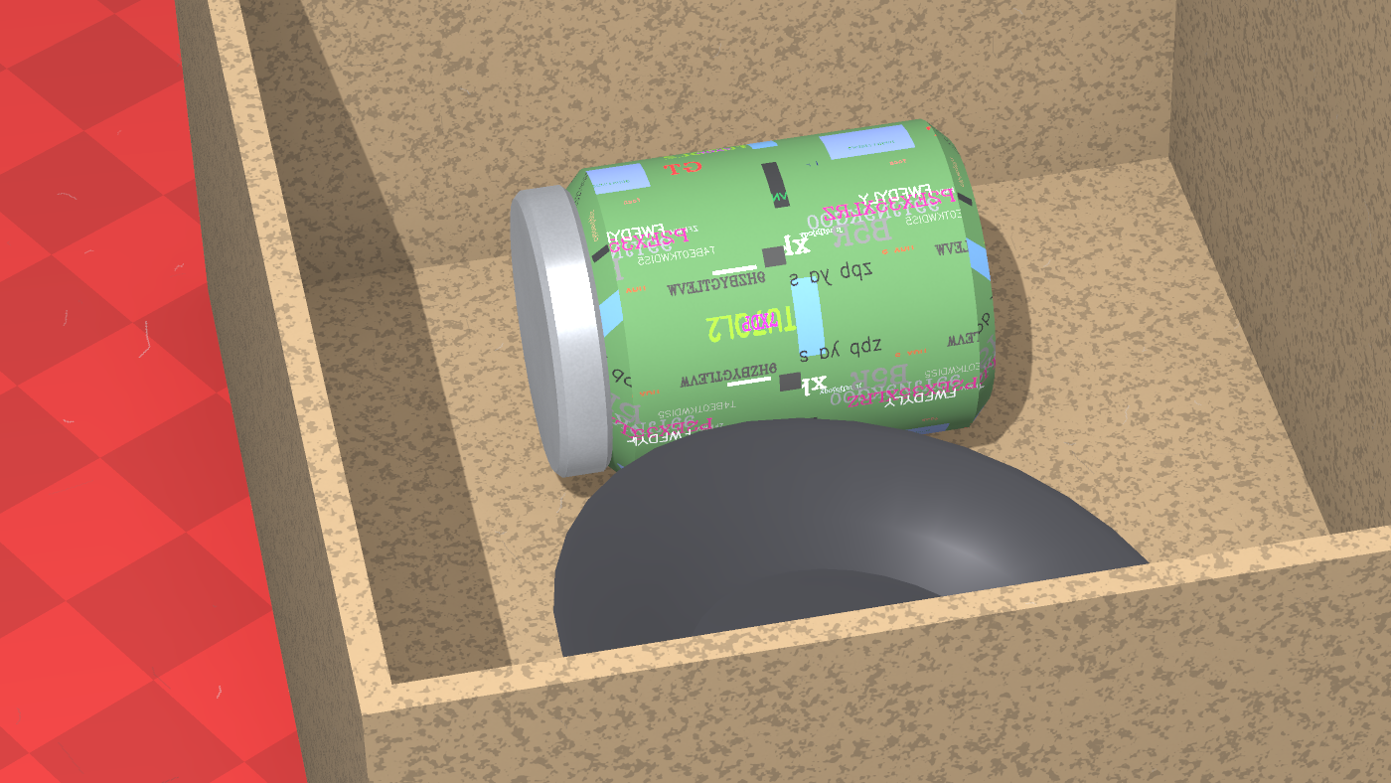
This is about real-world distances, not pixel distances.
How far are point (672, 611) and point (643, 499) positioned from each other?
0.033 meters

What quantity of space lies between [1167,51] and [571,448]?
0.788 feet

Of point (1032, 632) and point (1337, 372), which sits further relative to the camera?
point (1337, 372)

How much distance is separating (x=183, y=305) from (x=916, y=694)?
0.461 metres

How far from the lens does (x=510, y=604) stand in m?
1.422

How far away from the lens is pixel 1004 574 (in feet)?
4.573

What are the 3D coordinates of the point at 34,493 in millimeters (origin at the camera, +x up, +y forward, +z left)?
(-29, 1465, 188)

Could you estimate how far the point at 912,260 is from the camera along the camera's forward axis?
140.9 centimetres

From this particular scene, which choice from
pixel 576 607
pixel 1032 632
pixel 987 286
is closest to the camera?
pixel 1032 632

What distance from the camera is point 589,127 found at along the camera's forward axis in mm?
1506

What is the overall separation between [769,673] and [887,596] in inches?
11.13

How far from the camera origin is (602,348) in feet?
4.599

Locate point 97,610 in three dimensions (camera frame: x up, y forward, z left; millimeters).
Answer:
(-61, 1429, 166)

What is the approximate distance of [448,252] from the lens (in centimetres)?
152.7

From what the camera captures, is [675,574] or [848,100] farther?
[848,100]

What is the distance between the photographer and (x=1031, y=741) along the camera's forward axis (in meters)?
1.136

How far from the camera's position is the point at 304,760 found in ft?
4.513
